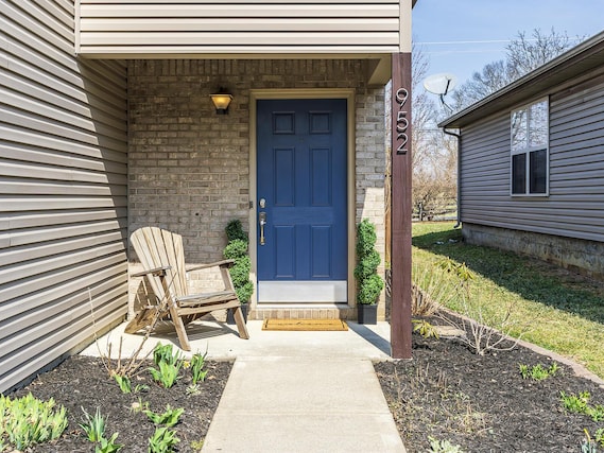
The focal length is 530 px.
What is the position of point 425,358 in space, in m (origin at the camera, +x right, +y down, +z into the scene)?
(0.83, 0.88, 3.56)

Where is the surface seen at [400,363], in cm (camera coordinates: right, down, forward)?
(65, 90, 350)

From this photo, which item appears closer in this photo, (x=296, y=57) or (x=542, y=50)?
(x=296, y=57)

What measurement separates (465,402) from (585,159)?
220 inches

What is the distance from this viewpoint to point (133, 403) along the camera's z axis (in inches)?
107

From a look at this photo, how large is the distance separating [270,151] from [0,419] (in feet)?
10.3

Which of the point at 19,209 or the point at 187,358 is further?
the point at 187,358

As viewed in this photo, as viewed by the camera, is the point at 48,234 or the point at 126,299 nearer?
the point at 48,234

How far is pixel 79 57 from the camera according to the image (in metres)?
3.68

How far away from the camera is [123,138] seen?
15.0 ft

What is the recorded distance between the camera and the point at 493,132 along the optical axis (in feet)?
35.0

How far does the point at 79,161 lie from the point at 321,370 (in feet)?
7.21

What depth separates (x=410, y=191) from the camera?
3.47 metres

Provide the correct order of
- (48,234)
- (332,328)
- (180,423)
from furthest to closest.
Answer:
(332,328) > (48,234) > (180,423)

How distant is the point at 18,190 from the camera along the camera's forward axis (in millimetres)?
2933

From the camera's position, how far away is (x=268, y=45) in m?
3.57

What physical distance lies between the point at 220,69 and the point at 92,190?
62.9 inches

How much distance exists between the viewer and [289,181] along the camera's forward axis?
4843 millimetres

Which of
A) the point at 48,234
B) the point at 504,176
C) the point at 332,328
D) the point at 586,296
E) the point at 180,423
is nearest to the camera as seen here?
the point at 180,423

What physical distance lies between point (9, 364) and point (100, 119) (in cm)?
201

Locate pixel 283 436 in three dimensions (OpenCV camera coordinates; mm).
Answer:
(-84, 979, 2462)

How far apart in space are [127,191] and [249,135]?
3.94 ft

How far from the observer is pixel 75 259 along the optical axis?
3.65m
